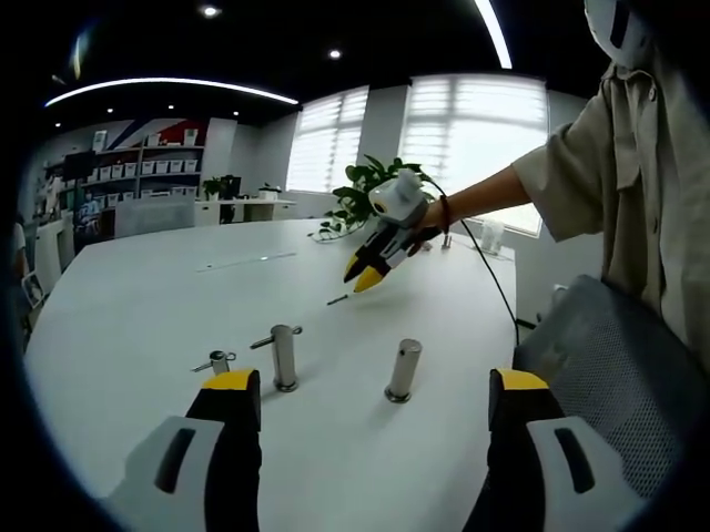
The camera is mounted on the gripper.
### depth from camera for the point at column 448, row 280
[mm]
Roughly 602 mm from the viewpoint.

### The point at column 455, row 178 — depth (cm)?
Approximately 229.7 cm.

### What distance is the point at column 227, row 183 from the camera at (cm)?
It's about 290.3 cm away.

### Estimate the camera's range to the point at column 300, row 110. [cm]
Depth: 364.9 cm.

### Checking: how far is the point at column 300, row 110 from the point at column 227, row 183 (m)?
Looks like 2.104 m.

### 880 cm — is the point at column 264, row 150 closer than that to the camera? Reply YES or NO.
YES

